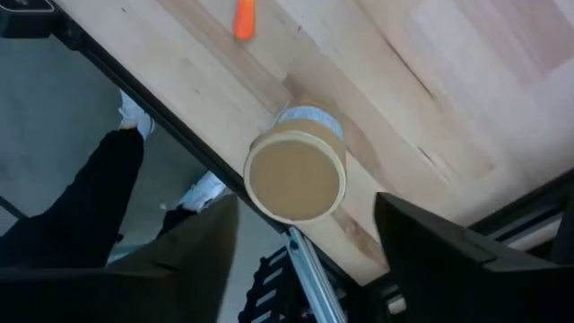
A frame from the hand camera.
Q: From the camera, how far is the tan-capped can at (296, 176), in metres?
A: 0.16 metres.
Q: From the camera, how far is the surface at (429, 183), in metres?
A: 0.27 metres.
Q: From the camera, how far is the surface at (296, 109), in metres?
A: 0.20 metres.
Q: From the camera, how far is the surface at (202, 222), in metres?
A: 0.08 metres.
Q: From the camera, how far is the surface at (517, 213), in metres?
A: 0.25 metres.
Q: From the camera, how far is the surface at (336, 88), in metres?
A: 0.25 metres.
